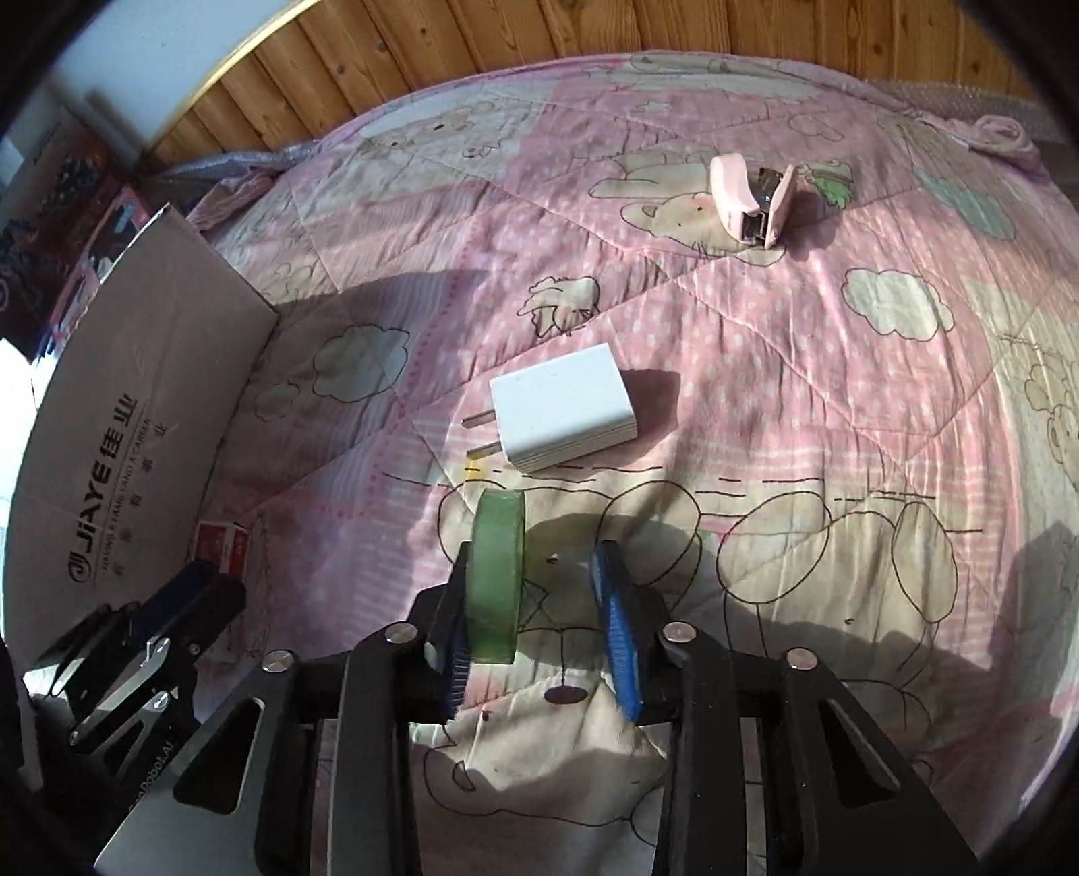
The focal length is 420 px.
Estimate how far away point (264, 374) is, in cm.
21.8
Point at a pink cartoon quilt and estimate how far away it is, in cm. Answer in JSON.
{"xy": [848, 476], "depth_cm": 10.9}
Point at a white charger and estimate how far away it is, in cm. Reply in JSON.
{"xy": [564, 409], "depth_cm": 12.8}
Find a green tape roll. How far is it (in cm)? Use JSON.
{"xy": [496, 558], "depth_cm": 9.9}
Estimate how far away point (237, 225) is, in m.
0.40
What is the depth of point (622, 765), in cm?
9.5
